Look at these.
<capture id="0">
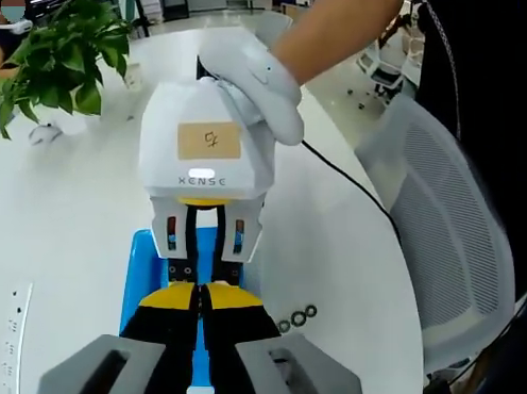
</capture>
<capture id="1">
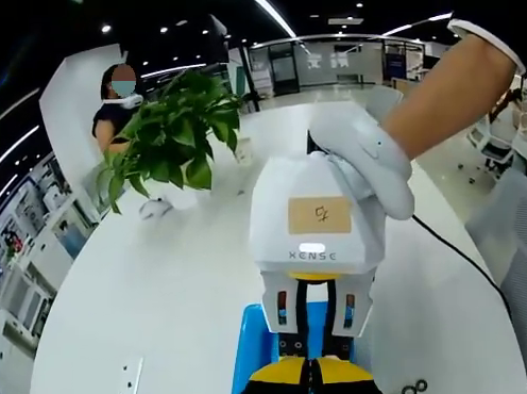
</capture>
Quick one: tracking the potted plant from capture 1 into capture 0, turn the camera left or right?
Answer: left
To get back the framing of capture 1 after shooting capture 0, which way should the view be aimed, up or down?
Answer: up
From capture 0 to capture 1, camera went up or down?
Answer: up
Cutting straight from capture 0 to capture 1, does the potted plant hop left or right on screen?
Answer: right
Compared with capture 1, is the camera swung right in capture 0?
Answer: yes
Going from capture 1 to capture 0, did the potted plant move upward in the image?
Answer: yes
